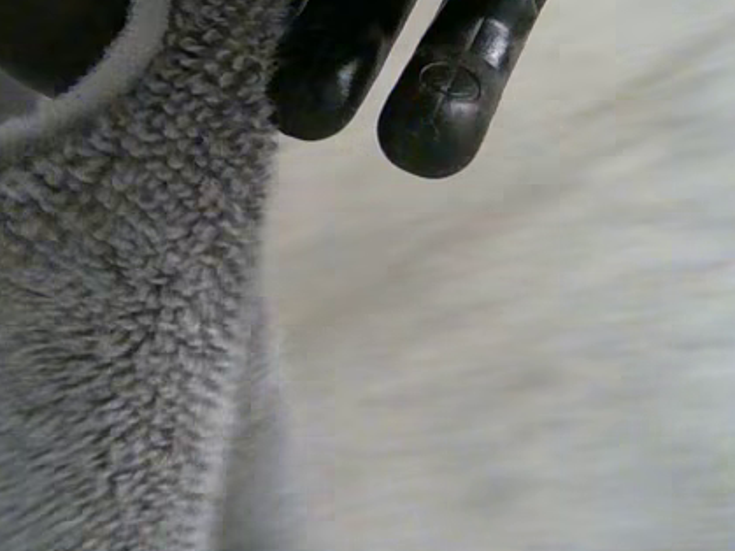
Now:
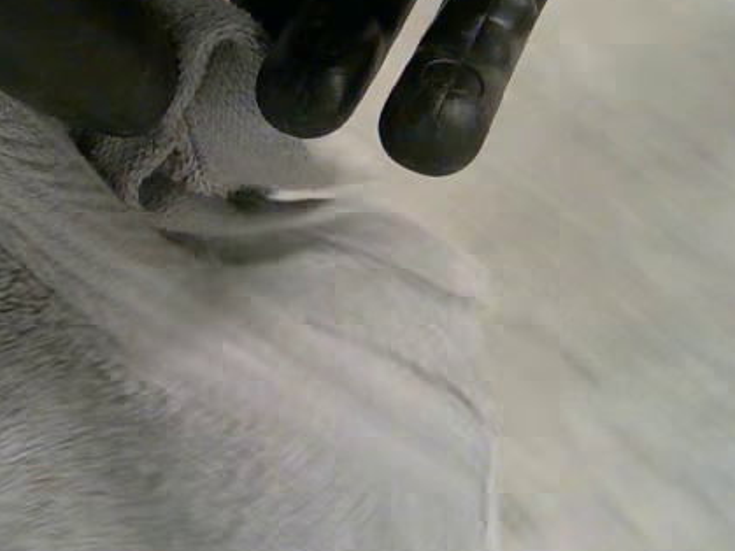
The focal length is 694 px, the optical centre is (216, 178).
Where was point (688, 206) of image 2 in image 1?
[295, 403]
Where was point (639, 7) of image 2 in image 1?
[270, 225]
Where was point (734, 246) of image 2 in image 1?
[325, 441]
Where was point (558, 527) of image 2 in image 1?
out of view
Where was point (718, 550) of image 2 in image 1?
out of view
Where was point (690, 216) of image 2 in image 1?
[296, 412]
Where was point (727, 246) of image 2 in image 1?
[320, 441]
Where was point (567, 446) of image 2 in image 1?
out of view
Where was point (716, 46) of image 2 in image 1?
[322, 264]
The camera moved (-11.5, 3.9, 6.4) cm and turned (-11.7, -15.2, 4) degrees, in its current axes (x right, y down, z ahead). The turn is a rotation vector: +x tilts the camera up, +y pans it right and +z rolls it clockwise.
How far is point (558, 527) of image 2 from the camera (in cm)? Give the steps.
Match in image 1: out of view, so can't triangulate
Estimated depth ≈ 50.2 cm
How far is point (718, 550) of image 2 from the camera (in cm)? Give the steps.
Match in image 1: out of view, so can't triangulate
Estimated depth ≈ 45.1 cm
